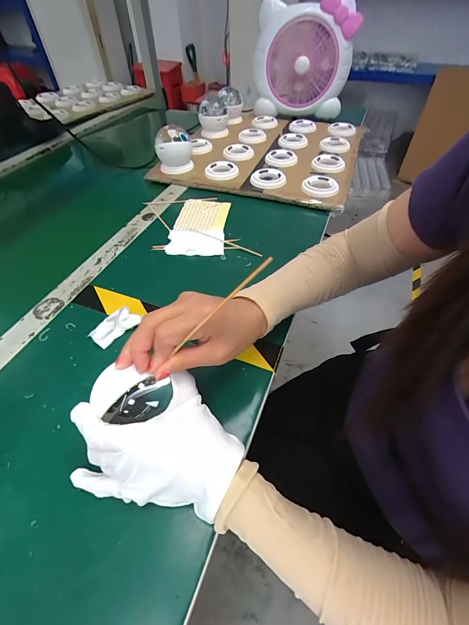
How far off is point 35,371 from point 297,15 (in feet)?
3.801

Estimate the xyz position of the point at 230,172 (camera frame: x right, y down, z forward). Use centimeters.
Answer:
(-0.9, -30.2, 64.3)

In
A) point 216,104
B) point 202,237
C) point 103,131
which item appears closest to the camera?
point 202,237

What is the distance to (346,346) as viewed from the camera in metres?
1.257

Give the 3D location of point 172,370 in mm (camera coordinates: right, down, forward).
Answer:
(-52, 48, 249)

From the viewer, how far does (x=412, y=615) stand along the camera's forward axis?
20.8cm

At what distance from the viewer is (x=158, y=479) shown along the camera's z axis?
0.766ft

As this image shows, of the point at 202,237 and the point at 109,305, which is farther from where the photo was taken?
the point at 202,237

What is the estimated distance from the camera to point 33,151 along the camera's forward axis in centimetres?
83.1

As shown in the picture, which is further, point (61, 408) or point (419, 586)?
point (61, 408)

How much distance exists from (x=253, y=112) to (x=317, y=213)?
0.564m

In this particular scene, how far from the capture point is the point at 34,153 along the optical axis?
82.9cm

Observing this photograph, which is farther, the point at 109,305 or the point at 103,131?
the point at 103,131

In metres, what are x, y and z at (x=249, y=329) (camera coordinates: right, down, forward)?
(0.013, 0.016, 0.274)

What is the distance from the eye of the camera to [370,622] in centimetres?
20.8

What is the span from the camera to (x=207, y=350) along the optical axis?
25.1cm

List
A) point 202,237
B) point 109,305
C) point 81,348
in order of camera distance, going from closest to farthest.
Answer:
point 81,348
point 109,305
point 202,237

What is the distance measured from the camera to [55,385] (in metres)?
0.336

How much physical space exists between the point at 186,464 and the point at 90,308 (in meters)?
0.274

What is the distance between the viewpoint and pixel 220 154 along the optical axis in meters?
0.784

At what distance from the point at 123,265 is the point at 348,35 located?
2.951 feet

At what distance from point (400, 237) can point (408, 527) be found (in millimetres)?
310

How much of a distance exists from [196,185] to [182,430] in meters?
0.543
